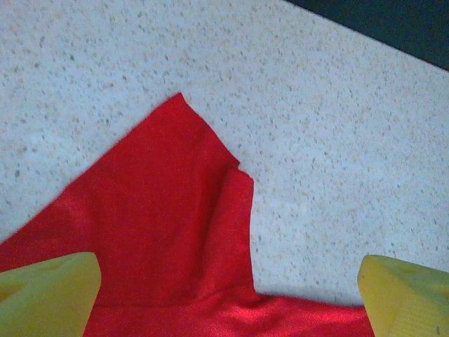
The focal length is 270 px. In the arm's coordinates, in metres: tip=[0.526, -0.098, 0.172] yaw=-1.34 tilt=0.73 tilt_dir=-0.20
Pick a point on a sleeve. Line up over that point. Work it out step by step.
Sleeve: at (175, 225)
Spot straight below the gripper: (169, 238)
Gap right in the picture ~ 0.005 m
Gap up in the picture ~ 0.011 m
Picture right, in the arm's axes = (cos(yaw), sin(yaw)) = (cos(-1.34), sin(-1.34)) = (0.229, -0.973)
Picture up, in the arm's axes = (-sin(yaw), cos(yaw)) = (0.973, 0.229)
Move = gap right * picture right + gap up * picture up = 0.005 * (0.229, -0.973) + 0.011 * (0.973, 0.229) = (0.012, -0.002) m
New position = tip + move = (0.526, -0.098) + (0.012, -0.002) = (0.538, -0.100) m
Length of the move = sqrt(0.012**2 + (-0.002)**2) = 0.012 m
Lined up to begin with (within 0.02 m)? 0.012 < 0.02, so yes
